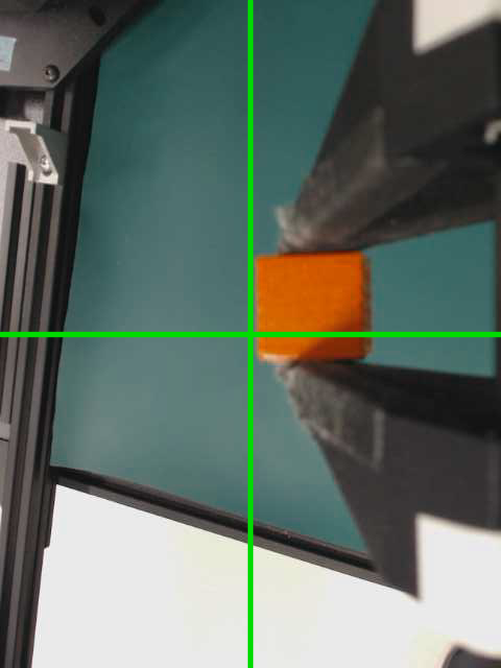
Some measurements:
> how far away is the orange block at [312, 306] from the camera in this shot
About 13.8 cm
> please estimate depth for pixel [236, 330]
About 34.9 cm
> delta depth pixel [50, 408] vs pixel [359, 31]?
About 7.2 cm
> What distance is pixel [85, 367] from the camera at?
About 38.2 cm
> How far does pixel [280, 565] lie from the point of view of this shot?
About 35.0 cm
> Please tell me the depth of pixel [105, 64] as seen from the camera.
About 36.6 cm
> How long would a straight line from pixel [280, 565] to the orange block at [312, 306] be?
About 24.6 cm
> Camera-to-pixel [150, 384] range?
About 36.8 cm
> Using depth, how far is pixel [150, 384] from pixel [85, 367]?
About 4.3 cm
